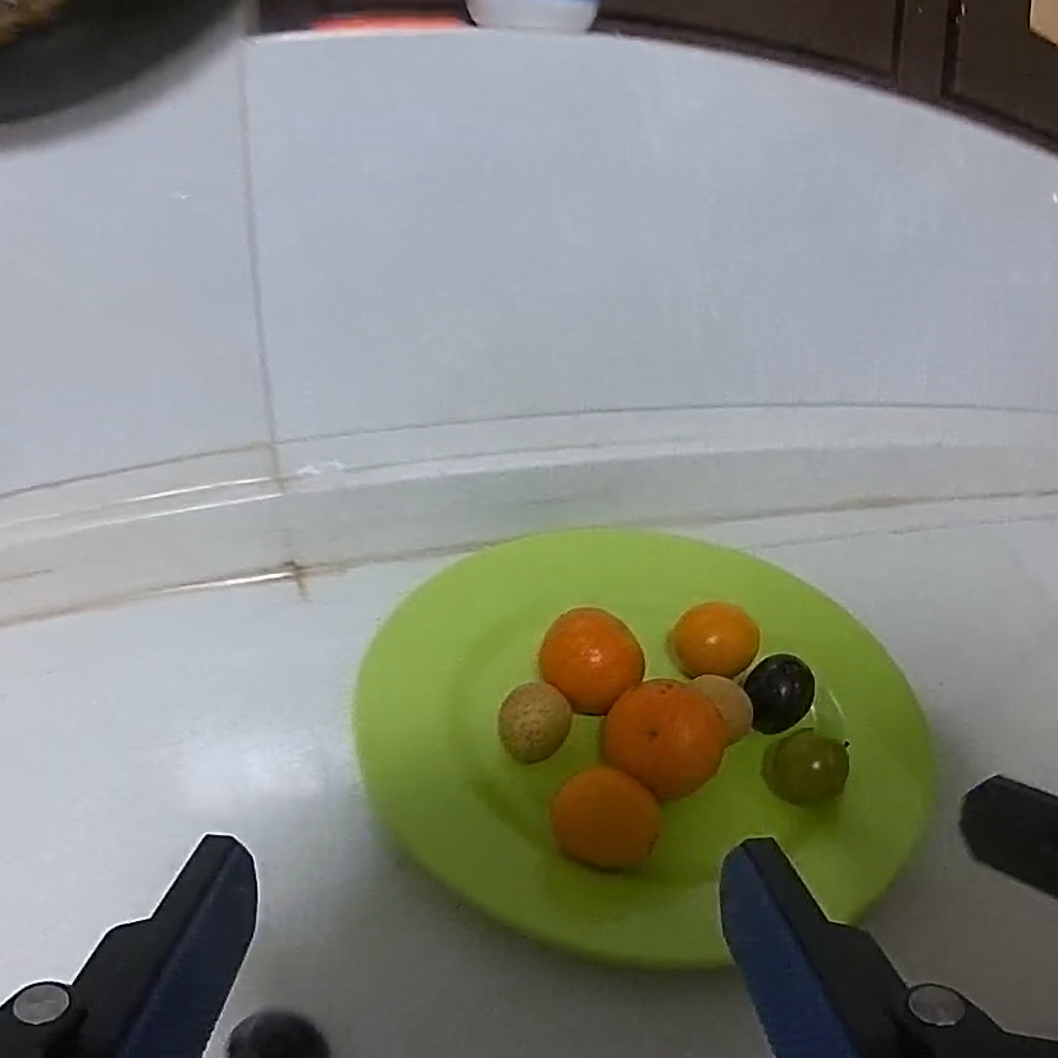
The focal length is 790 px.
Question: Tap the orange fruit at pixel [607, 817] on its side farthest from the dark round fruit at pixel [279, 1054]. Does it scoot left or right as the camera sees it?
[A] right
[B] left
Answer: B

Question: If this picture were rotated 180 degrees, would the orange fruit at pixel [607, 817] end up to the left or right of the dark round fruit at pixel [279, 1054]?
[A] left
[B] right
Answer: A

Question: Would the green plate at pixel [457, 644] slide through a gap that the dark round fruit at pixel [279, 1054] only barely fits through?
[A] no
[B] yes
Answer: A

